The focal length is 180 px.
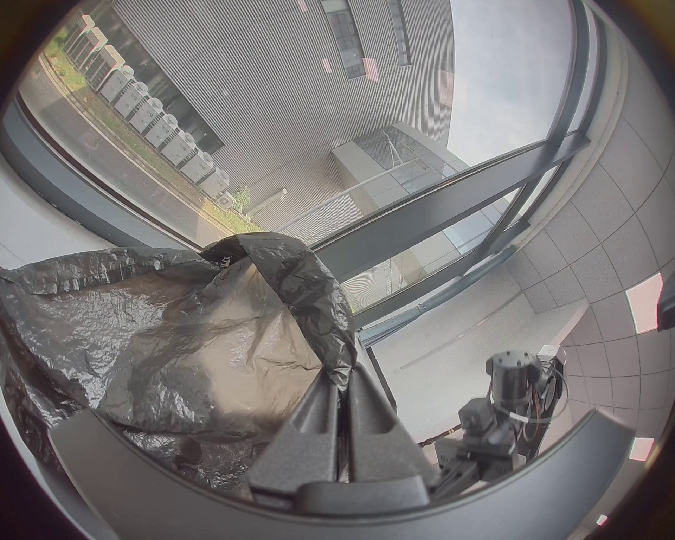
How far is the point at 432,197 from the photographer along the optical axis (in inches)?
26.37

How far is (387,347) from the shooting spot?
2.69 meters

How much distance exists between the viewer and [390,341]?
106.58 inches

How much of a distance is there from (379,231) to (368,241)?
0.189 feet

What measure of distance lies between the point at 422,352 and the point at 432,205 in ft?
8.59

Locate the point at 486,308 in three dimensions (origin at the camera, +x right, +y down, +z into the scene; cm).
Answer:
(246.7, 63.1, 247.5)

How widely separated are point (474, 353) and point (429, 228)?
288.6 cm

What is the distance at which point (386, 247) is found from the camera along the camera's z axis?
26.26 inches

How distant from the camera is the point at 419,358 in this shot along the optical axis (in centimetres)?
253.4

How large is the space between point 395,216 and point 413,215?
7.2 cm

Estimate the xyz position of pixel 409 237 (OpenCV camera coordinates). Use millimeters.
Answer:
(269, -123, 653)

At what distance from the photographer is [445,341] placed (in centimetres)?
251.1

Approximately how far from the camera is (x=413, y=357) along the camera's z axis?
256.3cm

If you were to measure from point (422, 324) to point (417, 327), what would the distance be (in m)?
0.10

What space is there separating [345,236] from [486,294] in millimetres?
3101

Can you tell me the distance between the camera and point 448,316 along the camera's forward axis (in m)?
2.60

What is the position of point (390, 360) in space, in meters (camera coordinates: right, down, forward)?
(0.830, 1.423, 2.623)

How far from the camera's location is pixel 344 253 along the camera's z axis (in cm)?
69.9
